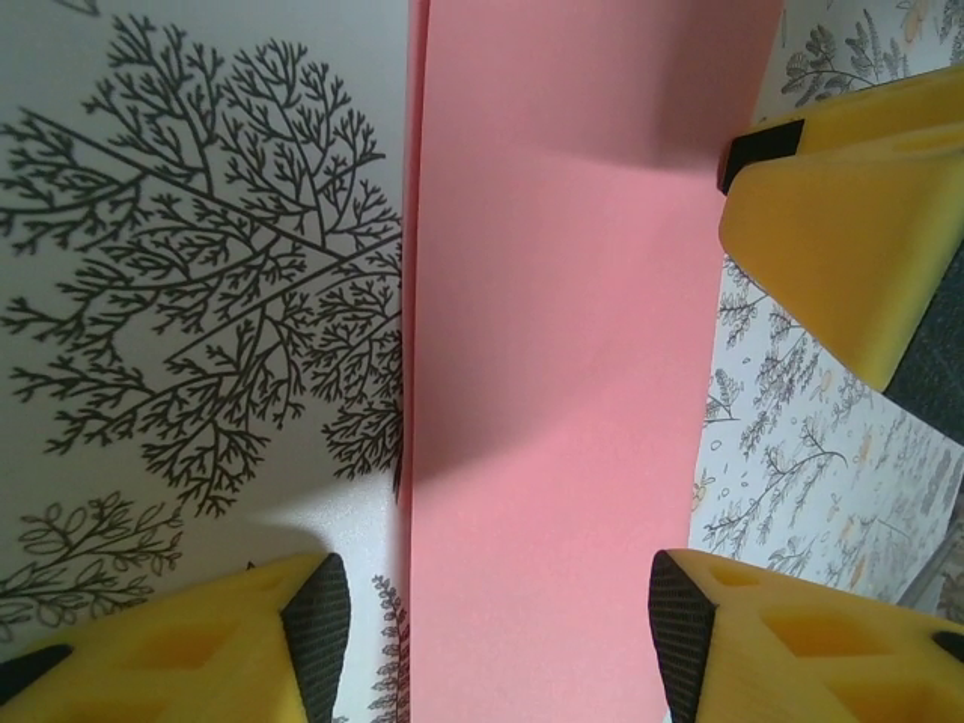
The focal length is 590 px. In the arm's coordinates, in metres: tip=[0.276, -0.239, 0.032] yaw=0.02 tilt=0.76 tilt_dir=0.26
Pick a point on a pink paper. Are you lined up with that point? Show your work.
Pink paper: pixel (580, 119)
Going straight down, the gripper lands at: (429, 531)
Error right in the picture ≈ 0.037 m
Error up in the picture ≈ 0.071 m
Picture right, in the arm's axes = (cos(yaw), sin(yaw)) = (cos(0.02), sin(0.02)) = (1.000, 0.020)
Picture up, in the arm's axes = (-sin(yaw), cos(yaw)) = (-0.020, 1.000)
Move = error right * picture right + error up * picture up = 0.037 * (1.000, 0.020) + 0.071 * (-0.020, 1.000) = (0.036, 0.072) m
Goal = tip + move = (0.276, -0.239) + (0.036, 0.072) = (0.312, -0.167) m
Length of the move = sqrt(0.036^2 + 0.072^2) = 0.080 m
Lined up (within 0.02 m)? 0.080 >= 0.02, so no
